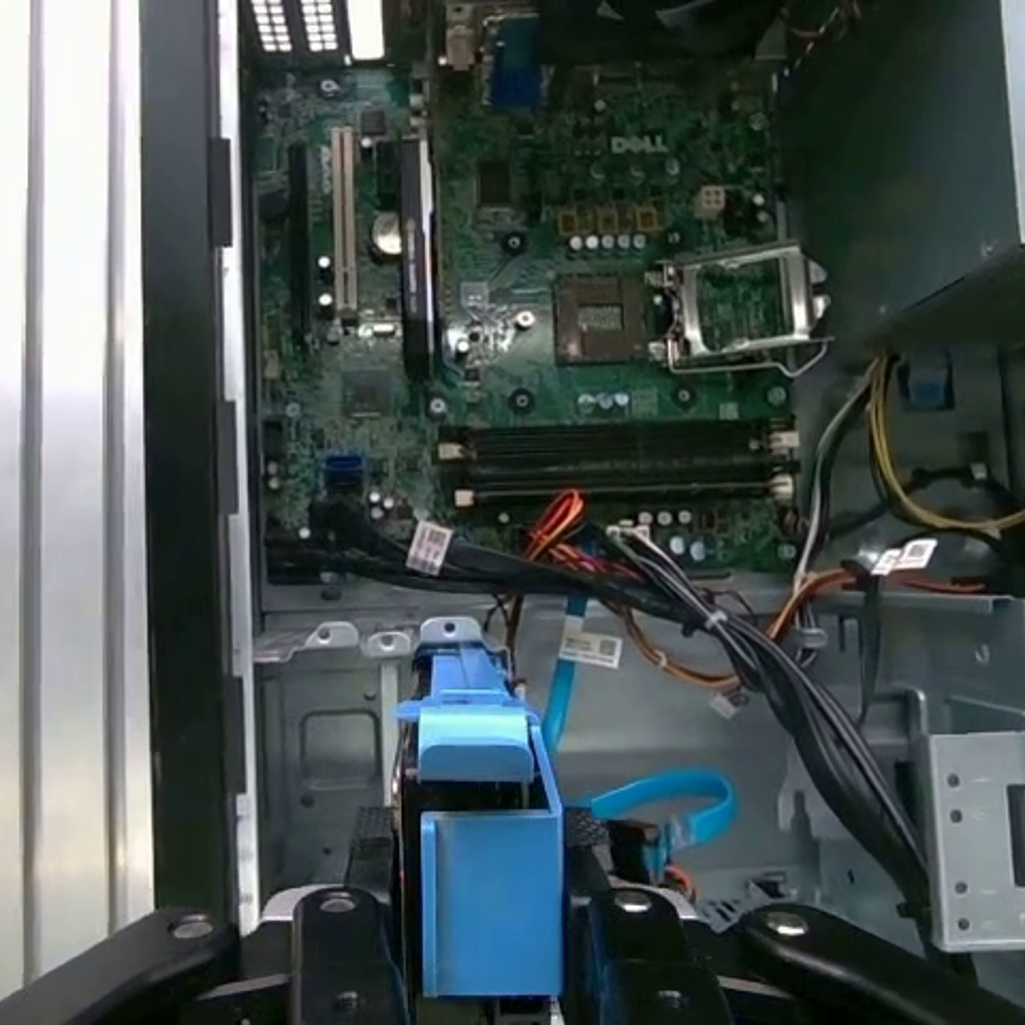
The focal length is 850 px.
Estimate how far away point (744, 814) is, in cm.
39.6
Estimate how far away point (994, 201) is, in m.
0.27
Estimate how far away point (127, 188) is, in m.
0.42
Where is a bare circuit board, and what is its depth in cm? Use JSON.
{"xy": [466, 229], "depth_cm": 39.7}
